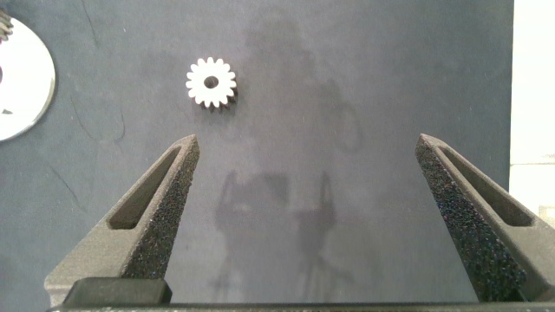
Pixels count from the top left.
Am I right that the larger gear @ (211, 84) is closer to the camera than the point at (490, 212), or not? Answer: Nope.
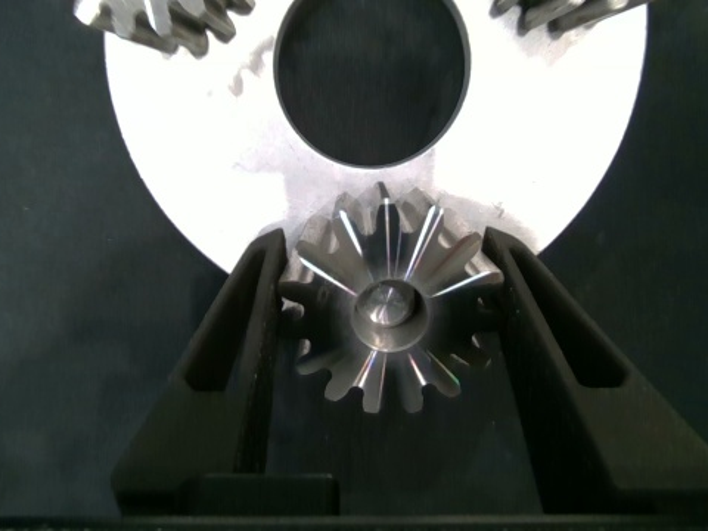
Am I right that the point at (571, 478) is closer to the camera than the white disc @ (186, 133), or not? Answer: Yep.
